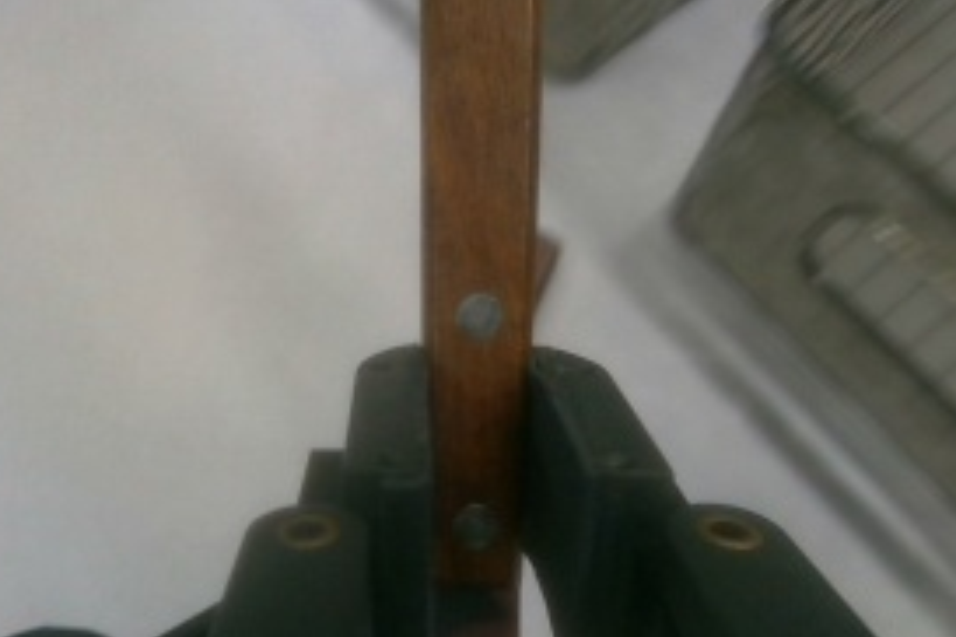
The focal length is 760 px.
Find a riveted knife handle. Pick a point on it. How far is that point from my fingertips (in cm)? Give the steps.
Where the fingertips would meet: pixel (468, 415), depth ≈ 11.2 cm
Riveted knife handle: pixel (478, 162), depth ≈ 8.3 cm
Forward = object depth − fingertip depth = 8.3 − 11.2 = -2.9 cm
Right of the fingertips ≈ -0.1 cm
Down from the fingertips ≈ -3.0 cm
Distance = √(forward² + right² + down²) = √((-2.9)² + (-0.1)² + (-3.0)²) = 4.2 cm
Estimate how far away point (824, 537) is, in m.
0.188
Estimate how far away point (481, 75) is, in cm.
8.2
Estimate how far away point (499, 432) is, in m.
0.090
